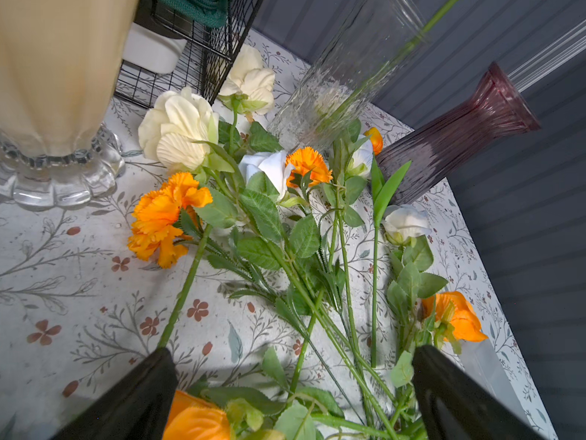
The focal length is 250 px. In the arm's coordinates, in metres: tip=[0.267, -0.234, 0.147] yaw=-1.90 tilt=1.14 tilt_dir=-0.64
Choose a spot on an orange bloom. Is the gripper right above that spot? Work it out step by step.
Orange bloom: pixel (194, 419)
Where the gripper would land: (196, 374)
Error right in the picture ≈ -0.011 m
Error up in the picture ≈ -0.022 m
Picture right, in the arm's axes = (cos(yaw), sin(yaw)) = (cos(-1.90), sin(-1.90)) = (-0.323, -0.946)
Picture up, in the arm's axes = (-sin(yaw), cos(yaw)) = (0.946, -0.323)
Move = error right × picture right + error up × picture up = -0.011 × (-0.323, -0.946) + (-0.022) × (0.946, -0.323) = (-0.017, 0.018) m
Goal = tip + move = (0.267, -0.234) + (-0.017, 0.018) = (0.250, -0.216) m
Distance to move = √((-0.017)² + 0.018²) = 0.025 m
Lined up (within 0.02 m)? 0.025 ≥ 0.02, so no
